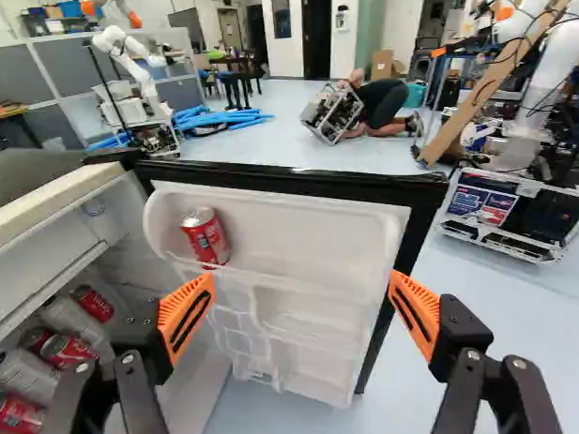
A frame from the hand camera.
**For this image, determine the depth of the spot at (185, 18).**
It's about 5.95 m away.

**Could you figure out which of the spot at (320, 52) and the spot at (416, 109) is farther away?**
The spot at (320, 52) is farther.

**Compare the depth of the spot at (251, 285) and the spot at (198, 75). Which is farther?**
Farther: the spot at (198, 75)

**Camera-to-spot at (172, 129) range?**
Maybe 2.47 m.

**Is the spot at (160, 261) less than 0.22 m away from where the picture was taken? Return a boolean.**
false

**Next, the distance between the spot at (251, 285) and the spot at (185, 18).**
I get 8.00 m.

